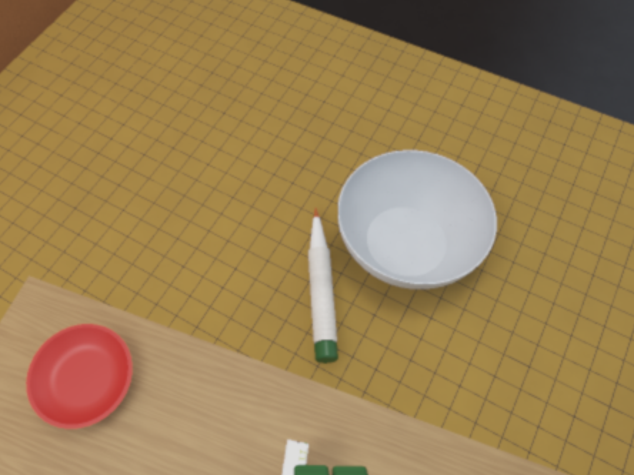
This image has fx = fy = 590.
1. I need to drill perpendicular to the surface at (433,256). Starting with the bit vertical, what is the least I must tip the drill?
1 degree
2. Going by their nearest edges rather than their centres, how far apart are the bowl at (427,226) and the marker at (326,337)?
18 millimetres
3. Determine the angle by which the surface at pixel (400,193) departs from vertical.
44 degrees
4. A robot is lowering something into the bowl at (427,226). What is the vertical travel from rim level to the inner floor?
45 millimetres
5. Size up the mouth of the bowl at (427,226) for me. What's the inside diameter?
120 millimetres
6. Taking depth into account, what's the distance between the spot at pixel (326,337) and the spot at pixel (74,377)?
195 millimetres
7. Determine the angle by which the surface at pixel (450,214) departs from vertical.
44 degrees
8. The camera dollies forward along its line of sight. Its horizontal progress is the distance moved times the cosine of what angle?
61 degrees
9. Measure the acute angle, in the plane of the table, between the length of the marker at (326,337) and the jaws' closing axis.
88 degrees
